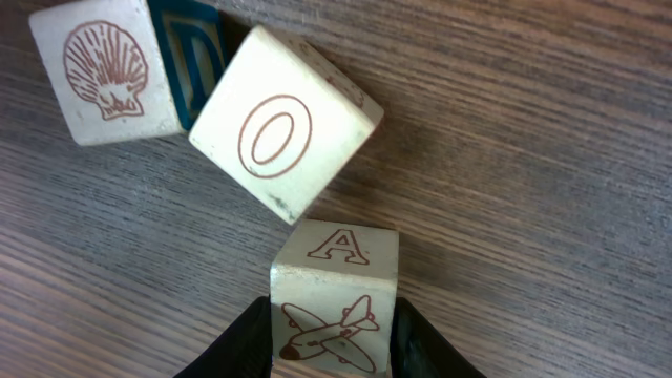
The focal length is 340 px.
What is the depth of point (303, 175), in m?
0.070
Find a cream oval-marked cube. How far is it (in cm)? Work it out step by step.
Position in the image: (288, 120)
Endpoints: (226, 74), (340, 168)
Size in pixels = √((340 - 226)² + (168 - 74)²) = 148 px
Actual size ≈ 2.9 cm
Depth = focal length × actual size / size in pixels = 340 × 2.9 / 148 = 6.7 cm
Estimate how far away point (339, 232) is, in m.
0.100
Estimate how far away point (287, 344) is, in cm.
8.8
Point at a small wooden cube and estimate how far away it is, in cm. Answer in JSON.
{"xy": [133, 53], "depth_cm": 7.0}
